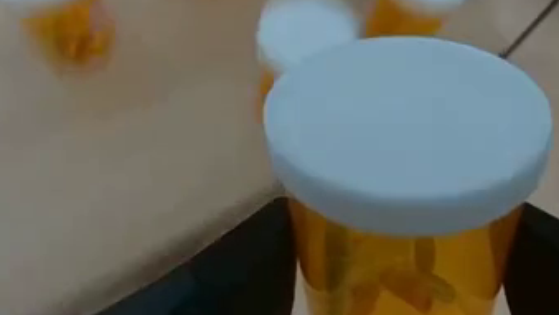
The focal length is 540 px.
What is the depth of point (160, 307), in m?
0.062
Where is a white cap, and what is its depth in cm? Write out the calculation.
Pixel: (409, 119)
Edges: (266, 136), (549, 136)
Span in the image = 549 - 266 = 283 px
Actual span ~ 4.2 cm
Distance from the camera = focal length * actual span / span in the image = 540 * 4.2 / 283 = 8.0 cm
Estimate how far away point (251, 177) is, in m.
0.276
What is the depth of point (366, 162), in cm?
7.4
